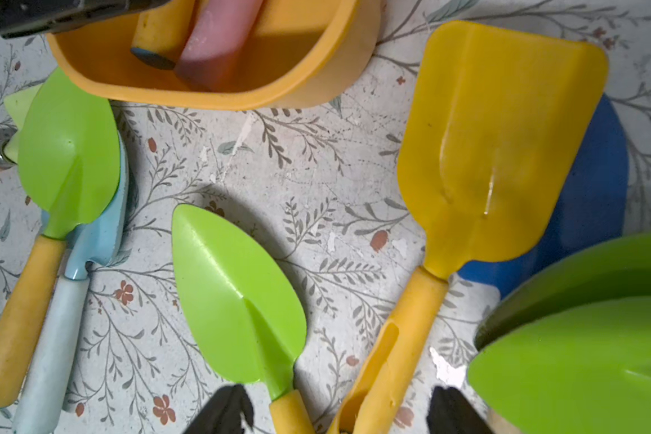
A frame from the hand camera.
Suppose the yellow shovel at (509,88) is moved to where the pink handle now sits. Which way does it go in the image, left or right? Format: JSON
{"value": "left"}
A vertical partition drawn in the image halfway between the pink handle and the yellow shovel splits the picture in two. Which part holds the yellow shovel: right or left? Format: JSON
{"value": "right"}
